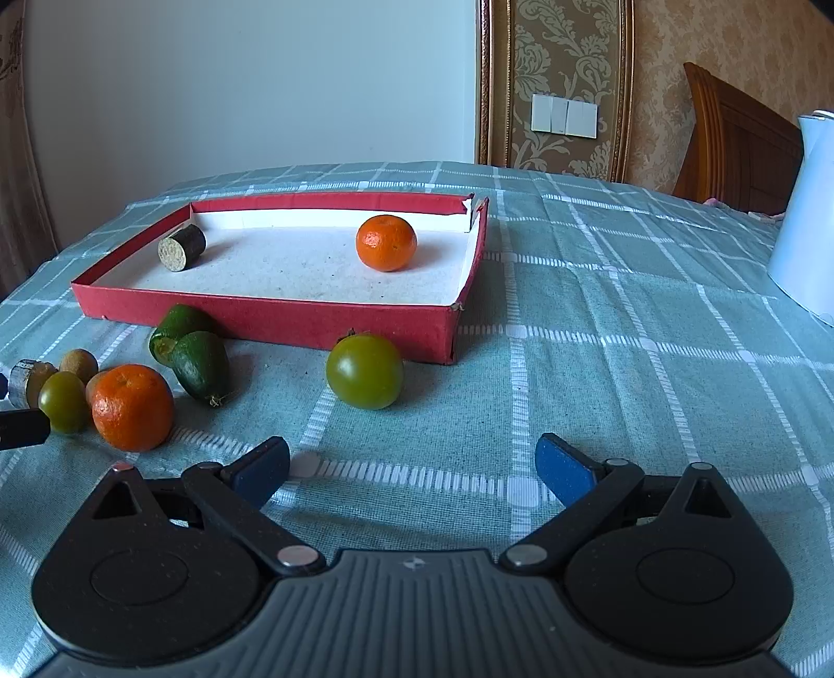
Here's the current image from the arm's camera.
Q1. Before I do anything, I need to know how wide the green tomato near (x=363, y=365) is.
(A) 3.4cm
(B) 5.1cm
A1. (A) 3.4cm

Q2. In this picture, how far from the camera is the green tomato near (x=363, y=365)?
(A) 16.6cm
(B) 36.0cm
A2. (A) 16.6cm

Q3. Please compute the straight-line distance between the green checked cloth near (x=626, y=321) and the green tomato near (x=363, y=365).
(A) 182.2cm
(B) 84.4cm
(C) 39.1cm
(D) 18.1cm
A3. (D) 18.1cm

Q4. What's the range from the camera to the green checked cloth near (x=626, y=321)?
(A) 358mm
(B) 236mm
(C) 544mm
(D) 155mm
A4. (B) 236mm

